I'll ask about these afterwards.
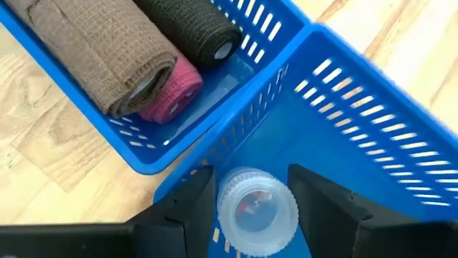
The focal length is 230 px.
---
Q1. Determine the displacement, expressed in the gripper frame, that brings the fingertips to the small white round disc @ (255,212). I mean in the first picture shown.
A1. It needs 1 mm to the right, 11 mm down and 15 mm back.

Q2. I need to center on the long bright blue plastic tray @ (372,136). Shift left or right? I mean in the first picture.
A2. That's right.

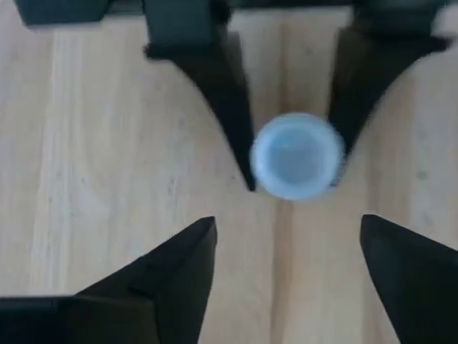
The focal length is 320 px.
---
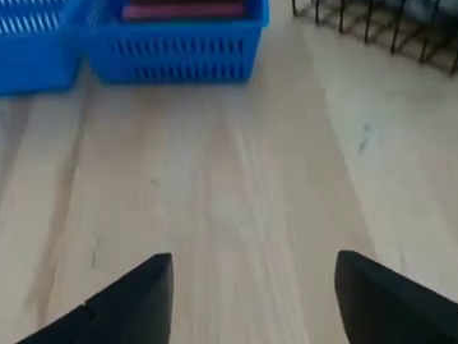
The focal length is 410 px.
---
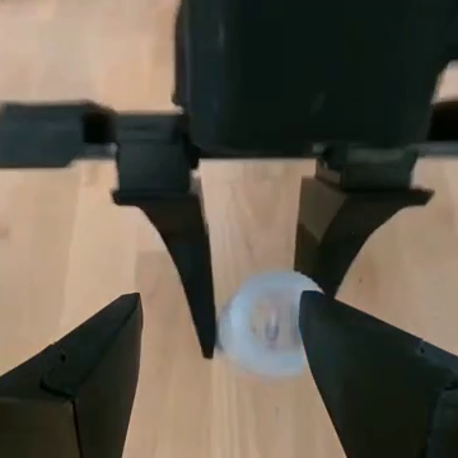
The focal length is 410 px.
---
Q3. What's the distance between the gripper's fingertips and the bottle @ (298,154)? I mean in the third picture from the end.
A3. Roughly 26 mm.

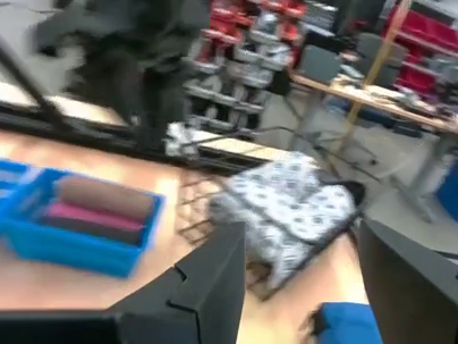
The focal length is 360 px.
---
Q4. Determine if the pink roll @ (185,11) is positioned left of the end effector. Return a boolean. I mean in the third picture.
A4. True

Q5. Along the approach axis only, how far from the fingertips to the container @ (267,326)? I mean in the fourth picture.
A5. Approximately 21 mm.

